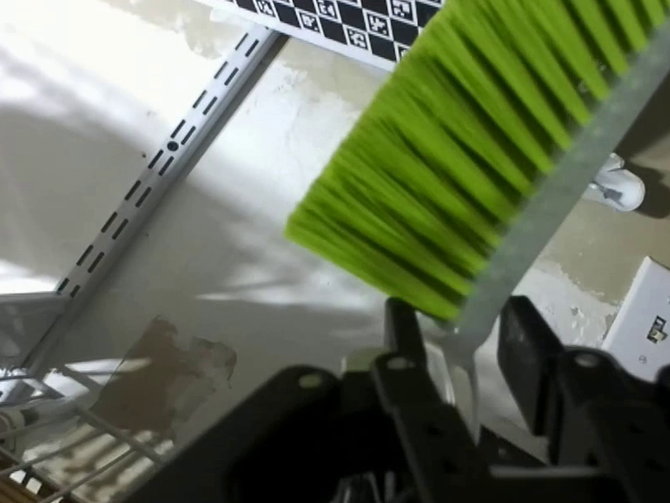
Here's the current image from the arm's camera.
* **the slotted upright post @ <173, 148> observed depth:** 519 mm.
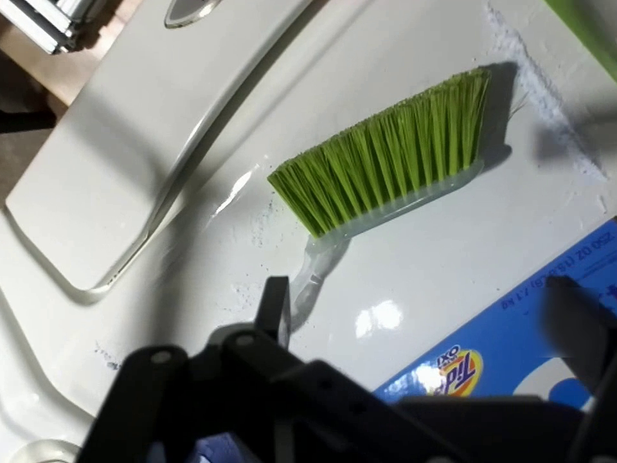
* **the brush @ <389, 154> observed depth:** 274 mm.
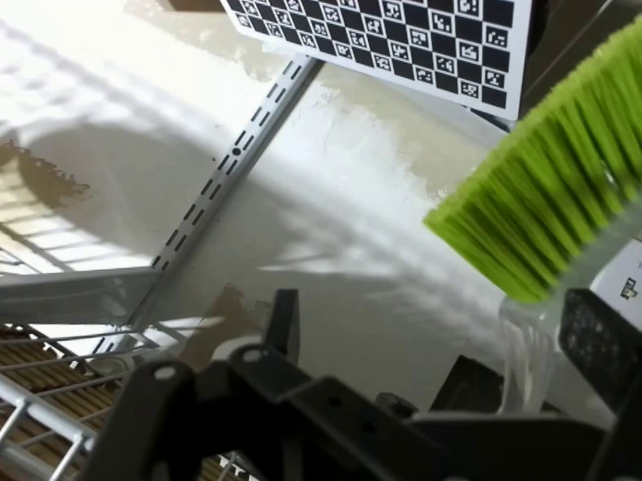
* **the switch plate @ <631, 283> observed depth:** 512 mm.
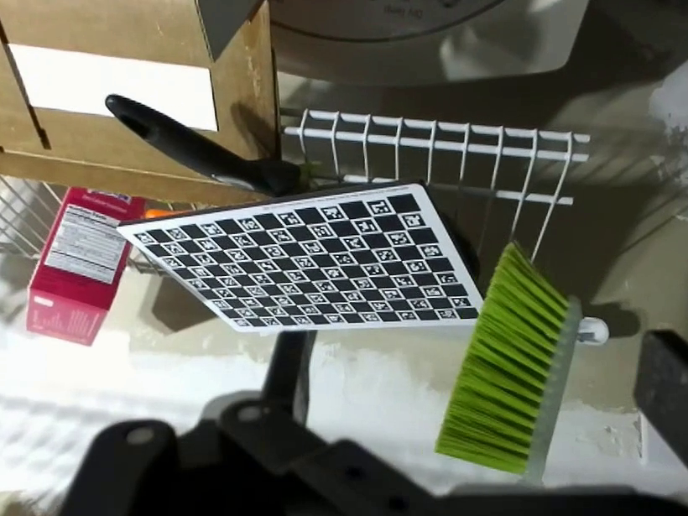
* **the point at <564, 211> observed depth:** 807 mm.
